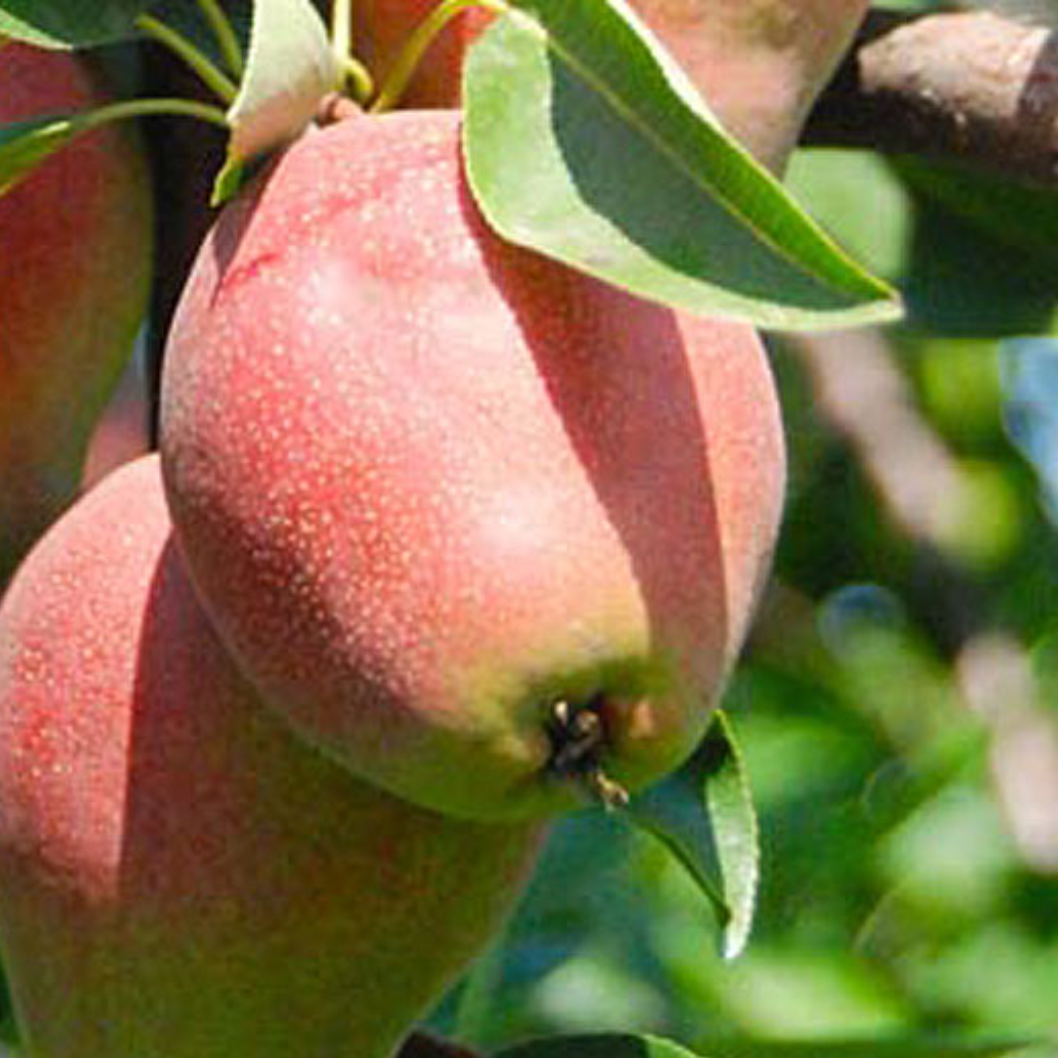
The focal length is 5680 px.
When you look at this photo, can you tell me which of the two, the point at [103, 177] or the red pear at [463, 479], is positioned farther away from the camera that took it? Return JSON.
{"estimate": "point at [103, 177]"}
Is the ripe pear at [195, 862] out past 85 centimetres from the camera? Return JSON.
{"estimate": false}
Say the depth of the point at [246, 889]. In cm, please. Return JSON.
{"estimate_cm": 66.0}
